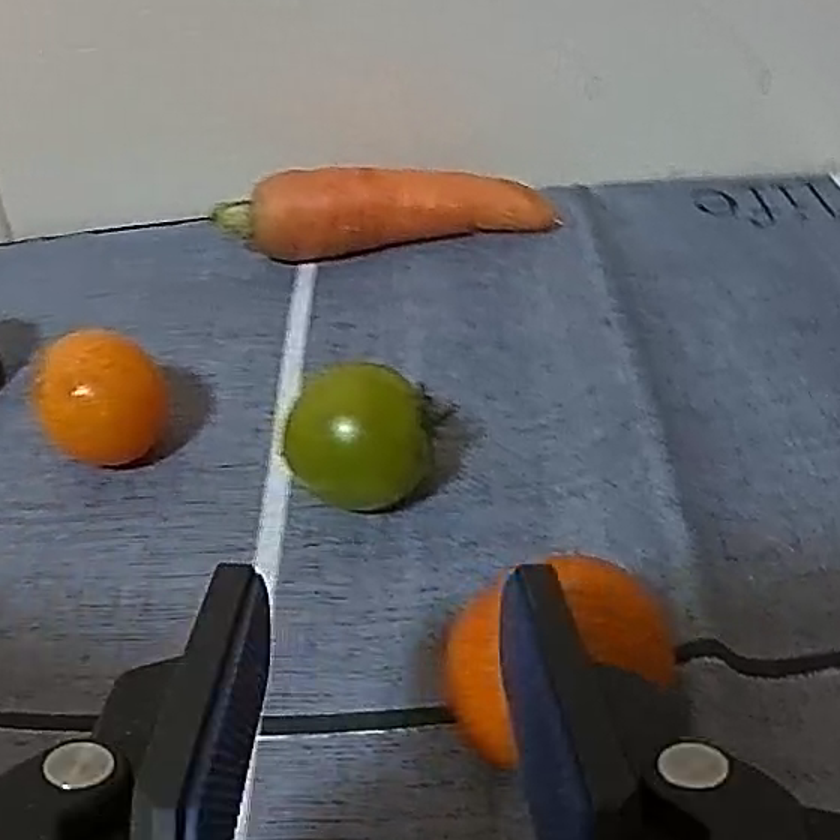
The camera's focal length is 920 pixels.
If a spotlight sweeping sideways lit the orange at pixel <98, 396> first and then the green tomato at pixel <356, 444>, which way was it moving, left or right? right
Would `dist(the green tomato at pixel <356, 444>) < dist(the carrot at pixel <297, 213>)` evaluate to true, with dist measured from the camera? yes
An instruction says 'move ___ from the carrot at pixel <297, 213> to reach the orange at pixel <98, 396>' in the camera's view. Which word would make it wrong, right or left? right
